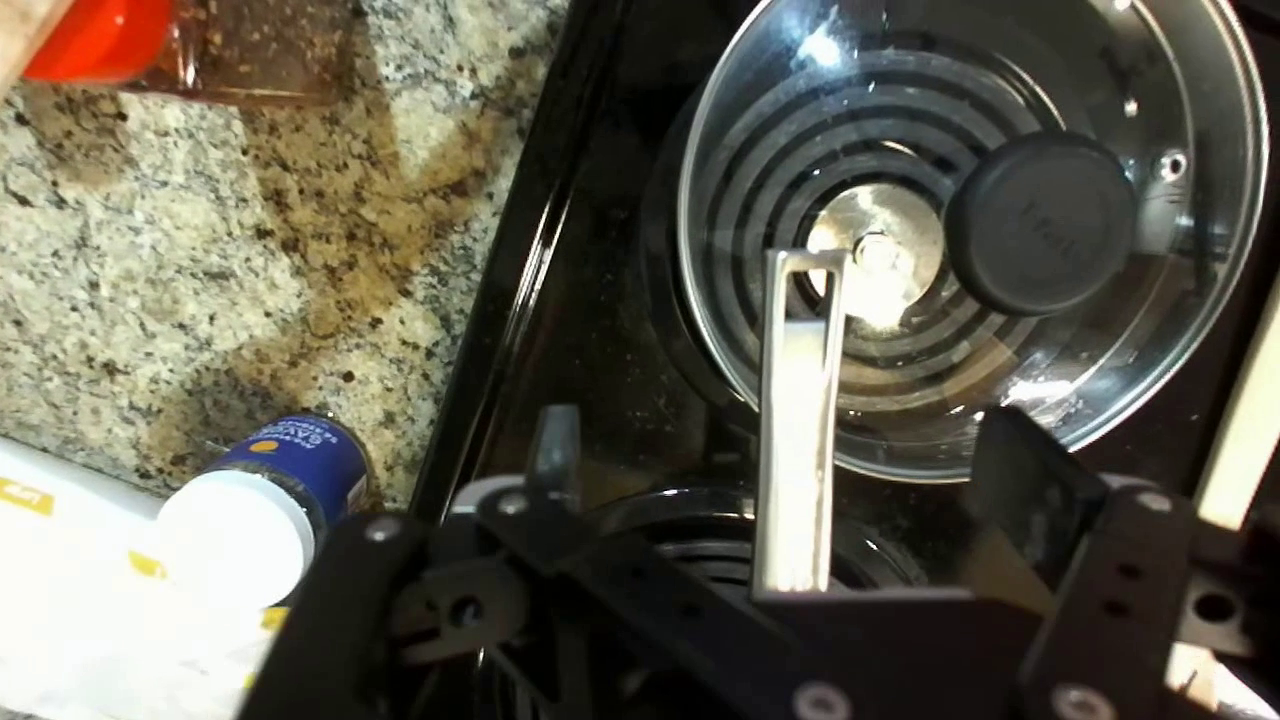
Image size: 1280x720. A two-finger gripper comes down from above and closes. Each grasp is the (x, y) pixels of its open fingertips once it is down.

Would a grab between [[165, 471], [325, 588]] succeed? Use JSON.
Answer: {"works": true}

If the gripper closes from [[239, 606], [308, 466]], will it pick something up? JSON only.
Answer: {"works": true}

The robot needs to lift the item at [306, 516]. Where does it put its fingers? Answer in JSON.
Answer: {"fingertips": [[176, 463], [319, 590]]}

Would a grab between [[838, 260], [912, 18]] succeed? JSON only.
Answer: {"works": false, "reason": "misses"}

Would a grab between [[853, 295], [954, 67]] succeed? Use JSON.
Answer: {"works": false, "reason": "slips"}

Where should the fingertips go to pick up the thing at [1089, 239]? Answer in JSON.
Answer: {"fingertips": [[958, 324], [1054, 95]]}

